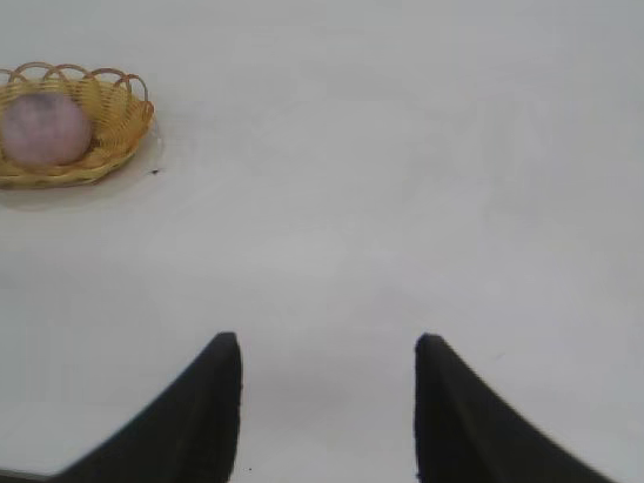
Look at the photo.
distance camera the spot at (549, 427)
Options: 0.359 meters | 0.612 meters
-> 0.359 meters
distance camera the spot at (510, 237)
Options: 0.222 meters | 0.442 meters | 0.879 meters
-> 0.442 meters
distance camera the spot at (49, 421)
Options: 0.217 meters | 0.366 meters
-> 0.366 meters
